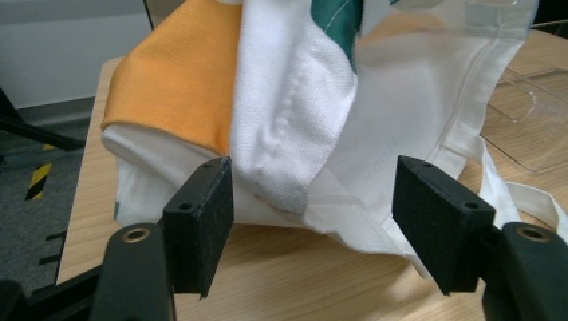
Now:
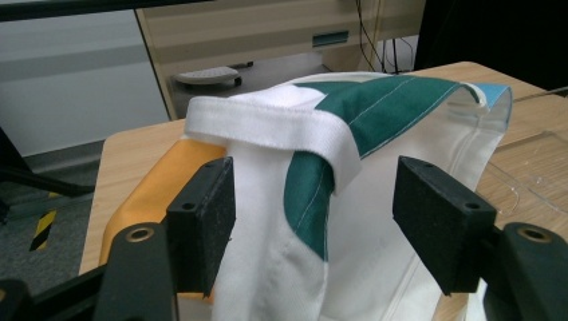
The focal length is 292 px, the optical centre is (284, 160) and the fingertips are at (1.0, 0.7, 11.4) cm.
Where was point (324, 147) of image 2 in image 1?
out of view
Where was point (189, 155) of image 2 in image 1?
[201, 12]
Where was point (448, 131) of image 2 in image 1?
[463, 45]
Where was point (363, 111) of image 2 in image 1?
out of view
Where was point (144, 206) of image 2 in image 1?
[153, 54]
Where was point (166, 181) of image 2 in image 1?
[178, 33]
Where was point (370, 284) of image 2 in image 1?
[381, 181]
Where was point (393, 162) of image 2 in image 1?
[405, 76]
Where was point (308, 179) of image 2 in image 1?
out of view
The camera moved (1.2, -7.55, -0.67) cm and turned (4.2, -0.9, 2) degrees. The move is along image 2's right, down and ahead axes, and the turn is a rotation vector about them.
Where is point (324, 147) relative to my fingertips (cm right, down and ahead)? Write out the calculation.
In image 1: out of view, so can't triangulate
Depth by eye: about 14.2 cm
Right of the camera = (x - centre x) * depth / focal length = (324 - 284) * 14.2 / 292 = 1.9 cm
Down from the camera = (y - centre y) * depth / focal length = (147 - 160) * 14.2 / 292 = -0.6 cm
From the fingertips = (right, down, depth) - fingertips = (1.9, -0.6, 14.2) - (1.0, 0.7, 11.4) = (0.9, -1.3, 2.8) cm
If I closed now, would that point be between the fingertips? no
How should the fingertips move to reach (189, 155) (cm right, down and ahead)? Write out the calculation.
In image 1: (201, 12)
Lens distortion: small
Without the rotation = (201, 12) rotated by (-4.2, 0.9, -2) degrees = (204, 41)
Shift in y = 41 - 155 = -114 px
Pixels from centre = 41 - 160 = -119 px
Depth = (focal length * move down - pixels from centre * move ahead) / shift = (292 * (-7.55) - (-119) * (-0.67)) / (-114) = (-2204.6 - 79.73) / (-114) = -2284.33 / (-114) = 20.0 cm
Right of the camera = (x - centre x) * depth / focal length = (189 - 284) * 20.0 / 292 = -6.5 cm
Down from the camera = (y - centre y) * depth / focal length = (155 - 160) * 20.0 / 292 = -0.3 cm
From the fingertips = (right, down, depth) - fingertips = (-6.5, -0.3, 20.0) - (1.0, 0.7, 11.4) = (-7.5, -1.0, 8.6) cm
If I closed now, would that point be between the fingertips? no
